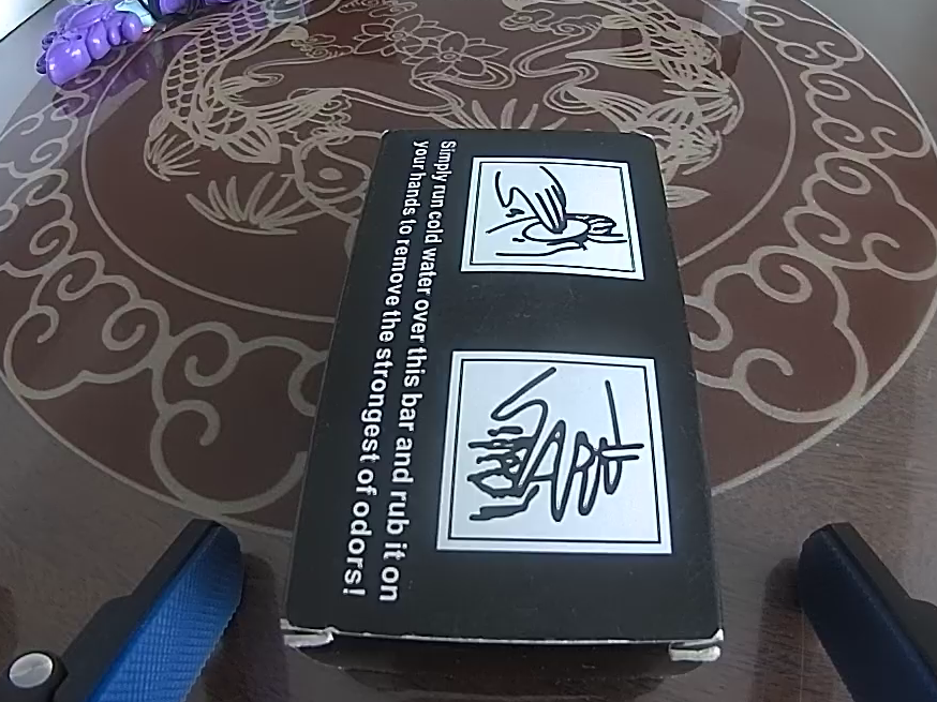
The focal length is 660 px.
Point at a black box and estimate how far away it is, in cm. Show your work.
Position in the image: (517, 386)
Edge pixels: (324, 384), (696, 399)
Size in pixels = √((696 - 324)² + (399 - 384)²) = 372 px
Actual size ≈ 5.4 cm
Distance = focal length · actual size / size in pixels = 660 · 5.4 / 372 = 9.6 cm
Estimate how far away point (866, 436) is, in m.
0.123
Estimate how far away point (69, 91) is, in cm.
21.2
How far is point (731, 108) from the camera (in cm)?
18.9
